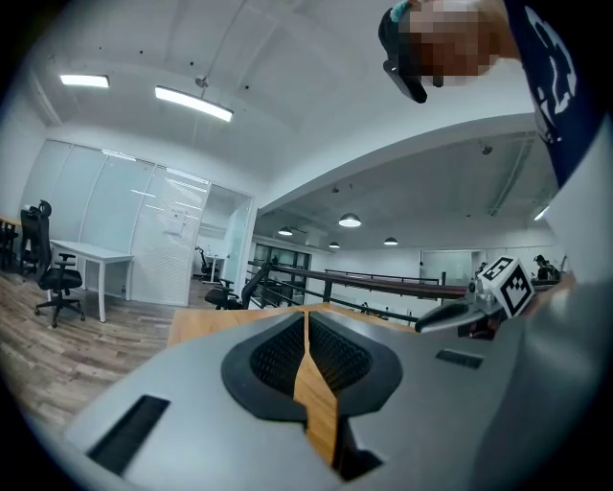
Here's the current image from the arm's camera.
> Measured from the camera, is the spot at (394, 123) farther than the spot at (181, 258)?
No
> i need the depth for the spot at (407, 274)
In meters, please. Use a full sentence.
The distance between the camera and the spot at (407, 274) comes out to 5.37 m.
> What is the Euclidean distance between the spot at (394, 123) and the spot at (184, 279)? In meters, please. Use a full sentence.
From the spot at (394, 123) to the spot at (184, 279) it is 3.66 m.
